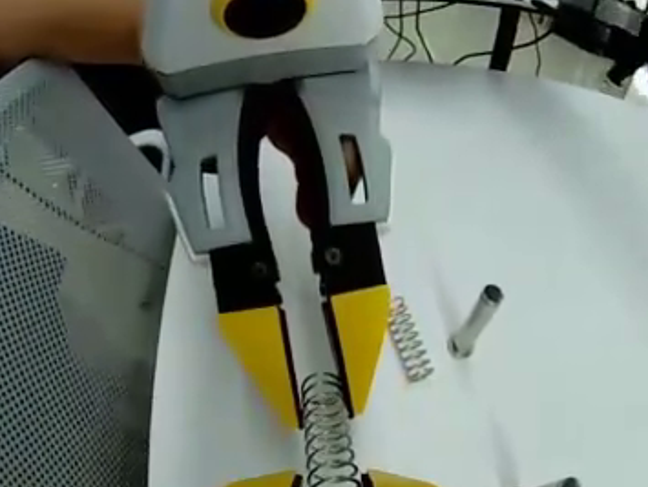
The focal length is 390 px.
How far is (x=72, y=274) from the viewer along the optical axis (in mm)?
207

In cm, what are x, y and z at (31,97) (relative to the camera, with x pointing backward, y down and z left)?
(-18.3, -10.3, 18.1)

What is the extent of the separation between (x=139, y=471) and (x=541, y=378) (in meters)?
0.26

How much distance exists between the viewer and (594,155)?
37.7cm

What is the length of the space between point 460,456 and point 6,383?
24.2 cm

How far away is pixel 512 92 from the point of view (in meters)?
0.47

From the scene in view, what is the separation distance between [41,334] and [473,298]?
26.7 cm

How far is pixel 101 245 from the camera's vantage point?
0.778 feet

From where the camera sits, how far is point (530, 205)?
0.31 m

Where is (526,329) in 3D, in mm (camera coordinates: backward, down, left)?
(-225, 51, -133)

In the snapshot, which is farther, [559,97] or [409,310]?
[559,97]

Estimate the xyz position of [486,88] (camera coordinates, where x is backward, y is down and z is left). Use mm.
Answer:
(-466, -218, -216)

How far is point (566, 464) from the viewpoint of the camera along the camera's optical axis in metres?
0.16

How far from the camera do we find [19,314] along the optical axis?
0.529 feet

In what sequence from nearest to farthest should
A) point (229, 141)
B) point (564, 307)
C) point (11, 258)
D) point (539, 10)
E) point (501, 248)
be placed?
1. point (229, 141)
2. point (11, 258)
3. point (564, 307)
4. point (501, 248)
5. point (539, 10)

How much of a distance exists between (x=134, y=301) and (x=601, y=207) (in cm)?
42.2

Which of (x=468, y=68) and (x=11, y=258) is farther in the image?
(x=468, y=68)

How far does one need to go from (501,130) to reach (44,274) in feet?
1.43

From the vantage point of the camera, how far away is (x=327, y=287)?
0.439ft

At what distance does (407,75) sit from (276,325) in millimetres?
443

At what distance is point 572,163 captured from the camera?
14.16 inches

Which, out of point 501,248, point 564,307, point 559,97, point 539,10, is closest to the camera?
point 564,307

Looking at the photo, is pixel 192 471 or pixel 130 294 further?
pixel 130 294
